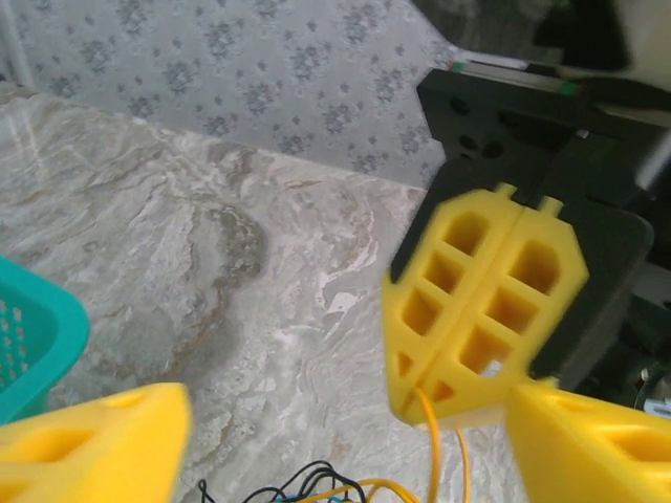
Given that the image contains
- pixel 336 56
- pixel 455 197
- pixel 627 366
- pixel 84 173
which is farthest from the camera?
pixel 336 56

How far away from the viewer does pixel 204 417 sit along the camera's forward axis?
285 millimetres

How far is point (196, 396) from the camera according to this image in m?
0.294

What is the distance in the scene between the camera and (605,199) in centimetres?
8.7

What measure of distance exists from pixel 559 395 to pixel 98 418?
3.47 inches

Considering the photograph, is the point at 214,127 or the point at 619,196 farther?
the point at 214,127

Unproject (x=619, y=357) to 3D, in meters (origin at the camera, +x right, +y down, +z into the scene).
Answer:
(0.240, 0.091, 0.351)

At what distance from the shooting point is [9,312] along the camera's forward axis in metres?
0.217

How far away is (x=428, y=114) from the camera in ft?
0.428

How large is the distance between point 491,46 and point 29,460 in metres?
0.115

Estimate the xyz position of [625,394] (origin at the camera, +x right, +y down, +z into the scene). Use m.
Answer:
(0.259, 0.130, 0.371)

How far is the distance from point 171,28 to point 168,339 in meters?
0.427

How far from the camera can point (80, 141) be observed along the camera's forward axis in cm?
47.1

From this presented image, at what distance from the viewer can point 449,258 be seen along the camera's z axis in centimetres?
10.5

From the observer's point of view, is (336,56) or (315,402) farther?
(336,56)

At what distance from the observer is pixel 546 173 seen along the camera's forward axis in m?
0.099

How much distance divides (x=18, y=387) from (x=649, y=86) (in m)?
0.244

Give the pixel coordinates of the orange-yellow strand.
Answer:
(432, 445)
